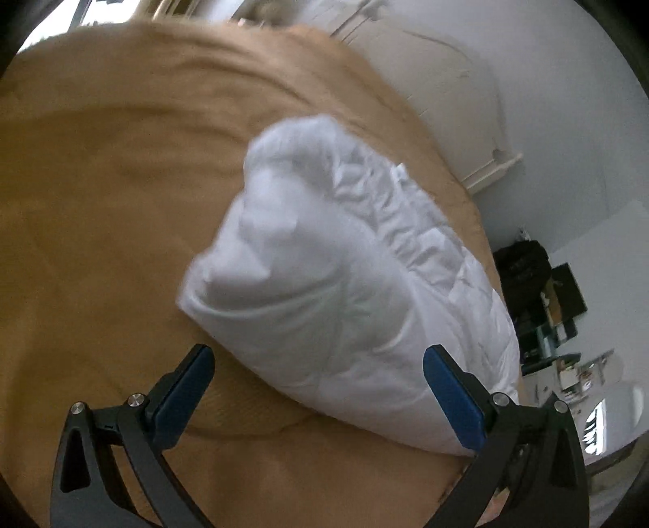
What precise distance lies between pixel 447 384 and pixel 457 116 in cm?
165.7

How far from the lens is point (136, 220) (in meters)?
0.099

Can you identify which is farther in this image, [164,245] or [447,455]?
[447,455]

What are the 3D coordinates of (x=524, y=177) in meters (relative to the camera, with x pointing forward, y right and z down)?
(1.249, 1.476, -0.683)

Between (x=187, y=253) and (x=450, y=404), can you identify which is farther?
(x=187, y=253)

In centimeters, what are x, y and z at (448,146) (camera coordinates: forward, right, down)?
(129.4, 82.3, -80.5)

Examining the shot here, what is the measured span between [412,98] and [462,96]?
32.4cm

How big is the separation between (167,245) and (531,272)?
1.853m

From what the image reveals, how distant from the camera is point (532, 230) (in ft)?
4.858

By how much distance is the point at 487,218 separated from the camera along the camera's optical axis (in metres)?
1.590

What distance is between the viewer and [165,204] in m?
0.113

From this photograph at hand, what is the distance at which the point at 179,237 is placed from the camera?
0.113 meters

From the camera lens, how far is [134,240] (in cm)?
9.5

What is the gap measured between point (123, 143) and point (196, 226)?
0.262ft

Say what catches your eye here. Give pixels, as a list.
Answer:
- duvet (345, 284)

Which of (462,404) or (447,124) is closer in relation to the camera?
(462,404)

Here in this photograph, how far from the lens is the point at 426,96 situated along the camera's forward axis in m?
1.092

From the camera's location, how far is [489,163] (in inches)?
51.30
